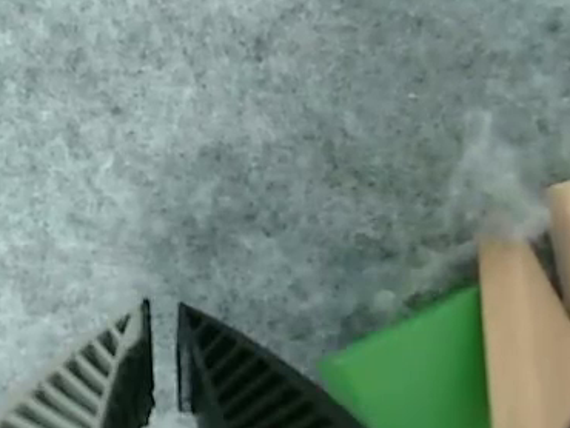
How far does point <33, 111> sit from point <432, 322> (metres)? Use a full sentence.
=> Going straight from point <432, 322> to point <33, 111> covers 0.080 meters.
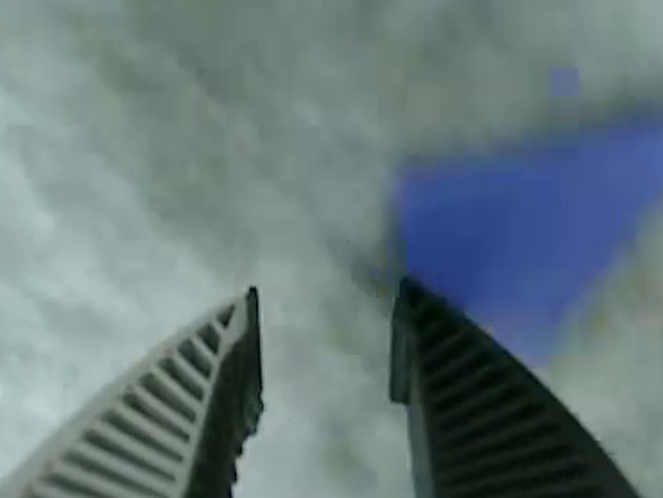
How far does point <567, 183> sit from point <427, 423> (metres)? Use a full sentence.
=> Going straight from point <427, 423> to point <567, 183> covers 0.043 meters.
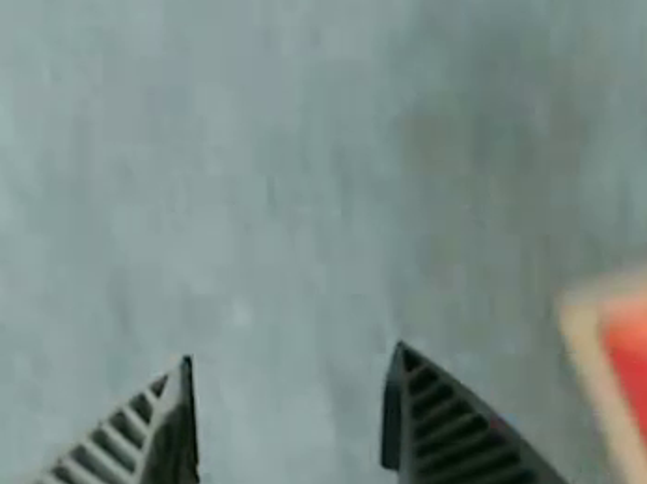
How far does point <13, 17> sit from point <200, 196> (metres)? Use a full sentence.
=> Going straight from point <200, 196> to point <13, 17> covers 0.094 meters.
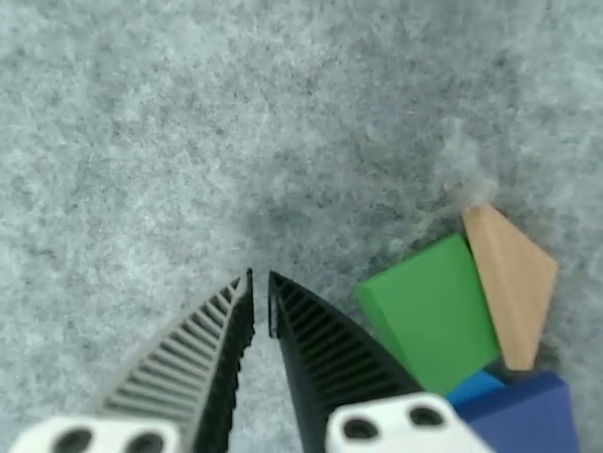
How far does point <111, 344> sit from point <172, 203> (metres)? Use a full sentence.
=> Going straight from point <172, 203> to point <111, 344> covers 0.046 meters.
